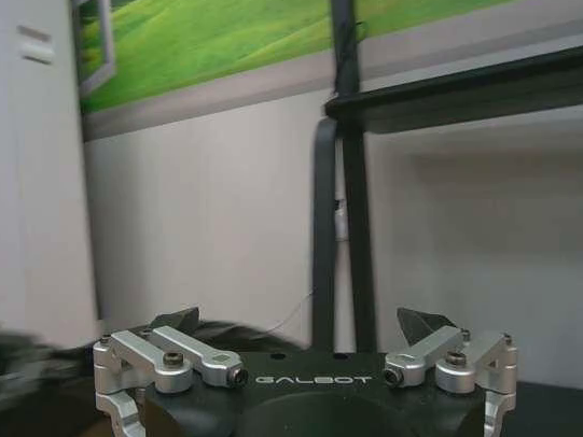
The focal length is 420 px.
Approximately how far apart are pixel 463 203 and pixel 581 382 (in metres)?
0.38

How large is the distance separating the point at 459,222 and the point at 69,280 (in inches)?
34.57

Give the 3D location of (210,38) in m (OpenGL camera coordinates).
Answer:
(-0.208, 0.465, -1.075)

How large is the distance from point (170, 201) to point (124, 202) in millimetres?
186

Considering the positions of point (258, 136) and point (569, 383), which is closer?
point (569, 383)

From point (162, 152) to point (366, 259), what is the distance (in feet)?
2.24

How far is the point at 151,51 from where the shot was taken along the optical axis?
1.17 m

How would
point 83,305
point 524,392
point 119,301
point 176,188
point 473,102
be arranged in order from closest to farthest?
point 473,102
point 524,392
point 83,305
point 176,188
point 119,301

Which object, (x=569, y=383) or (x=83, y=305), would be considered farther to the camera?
(x=83, y=305)

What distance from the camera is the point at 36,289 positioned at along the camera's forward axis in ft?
2.95

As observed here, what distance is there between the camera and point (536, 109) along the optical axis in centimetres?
69.6

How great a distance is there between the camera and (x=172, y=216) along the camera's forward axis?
1.18 meters

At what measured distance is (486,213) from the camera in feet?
2.68

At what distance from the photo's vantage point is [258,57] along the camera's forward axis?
1.02 metres

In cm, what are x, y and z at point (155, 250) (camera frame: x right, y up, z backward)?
(-39.6, -9.3, -121.5)

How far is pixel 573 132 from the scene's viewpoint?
2.444 feet

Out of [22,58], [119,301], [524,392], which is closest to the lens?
[524,392]

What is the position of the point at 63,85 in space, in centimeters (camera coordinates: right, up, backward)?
(-54.7, 31.9, -98.4)

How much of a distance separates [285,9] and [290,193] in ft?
1.41

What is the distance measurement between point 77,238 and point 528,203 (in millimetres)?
981

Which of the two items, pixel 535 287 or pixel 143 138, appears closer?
pixel 535 287

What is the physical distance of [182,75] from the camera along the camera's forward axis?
1.12 meters

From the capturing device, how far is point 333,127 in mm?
696
